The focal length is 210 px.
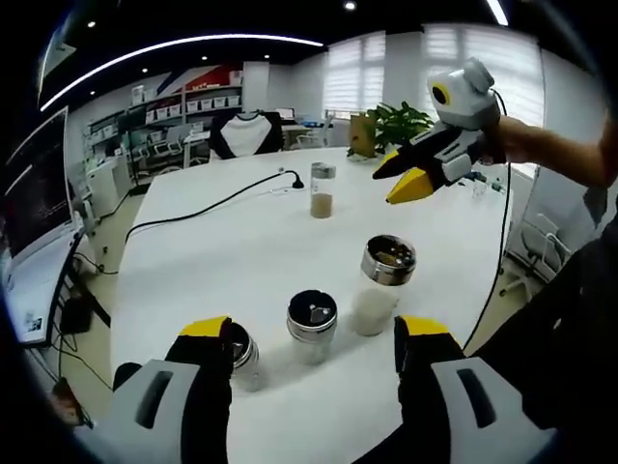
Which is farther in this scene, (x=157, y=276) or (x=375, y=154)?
(x=375, y=154)

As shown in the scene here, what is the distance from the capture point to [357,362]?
195 millimetres

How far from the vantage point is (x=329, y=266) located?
0.339m

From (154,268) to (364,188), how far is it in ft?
2.084

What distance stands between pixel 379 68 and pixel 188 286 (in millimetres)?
3527

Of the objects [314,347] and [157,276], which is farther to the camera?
[157,276]

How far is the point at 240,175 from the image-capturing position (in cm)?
73.8

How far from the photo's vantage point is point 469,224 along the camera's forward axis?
0.502 metres

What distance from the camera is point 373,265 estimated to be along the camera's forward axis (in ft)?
0.578

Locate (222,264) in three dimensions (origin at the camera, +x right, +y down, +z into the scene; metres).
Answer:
(-0.162, 0.059, 0.324)

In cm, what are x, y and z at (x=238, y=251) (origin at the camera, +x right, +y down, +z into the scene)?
(-14.4, 4.0, 35.4)

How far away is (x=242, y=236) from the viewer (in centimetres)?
39.7

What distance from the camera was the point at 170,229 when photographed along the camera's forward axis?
39.9 centimetres

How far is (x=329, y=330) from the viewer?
0.523ft

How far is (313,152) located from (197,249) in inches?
38.42

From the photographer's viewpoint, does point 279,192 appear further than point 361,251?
Yes

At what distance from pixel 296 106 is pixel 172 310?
5.324 meters
